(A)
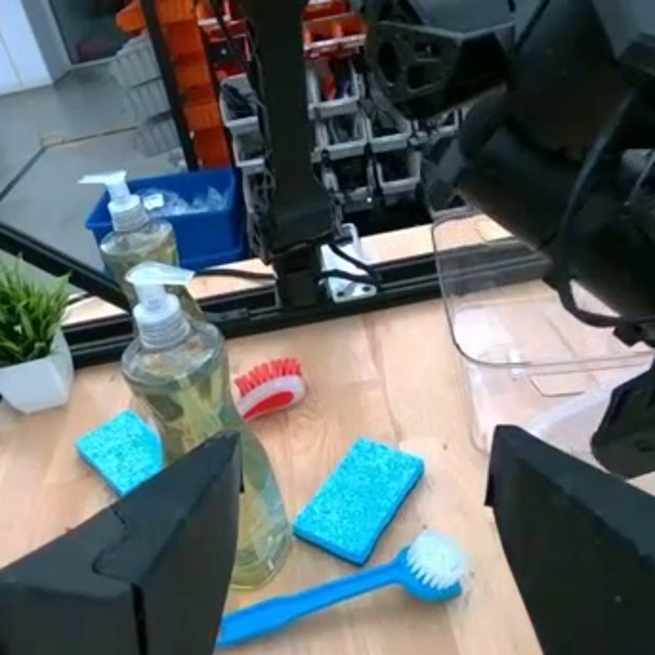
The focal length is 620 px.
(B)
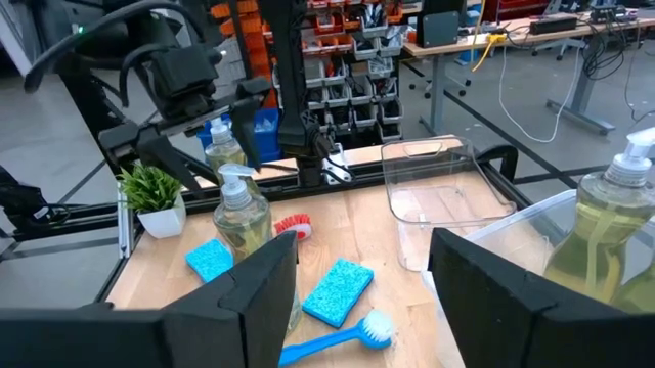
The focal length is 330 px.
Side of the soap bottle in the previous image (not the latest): left.
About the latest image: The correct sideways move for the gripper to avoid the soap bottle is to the left.
